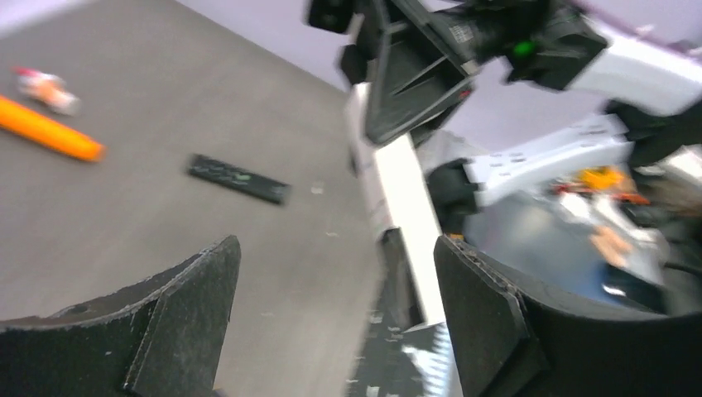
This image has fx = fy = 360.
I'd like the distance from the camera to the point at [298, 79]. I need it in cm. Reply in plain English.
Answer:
It's about 75.6 cm away.
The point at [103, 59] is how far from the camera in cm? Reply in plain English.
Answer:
Somewhere near 60.2 cm.
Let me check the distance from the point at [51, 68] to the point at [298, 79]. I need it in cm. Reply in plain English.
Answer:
Close to 41.4 cm.
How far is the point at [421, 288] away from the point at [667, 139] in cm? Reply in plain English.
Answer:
It comes to 44.0 cm.
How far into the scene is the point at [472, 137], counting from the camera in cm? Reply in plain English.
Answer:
Somewhere near 82.0 cm.
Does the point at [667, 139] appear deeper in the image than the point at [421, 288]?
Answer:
Yep
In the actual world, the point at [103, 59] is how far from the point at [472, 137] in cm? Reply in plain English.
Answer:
It's about 74.1 cm.
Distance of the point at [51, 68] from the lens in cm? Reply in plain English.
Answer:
It's 55.5 cm away.
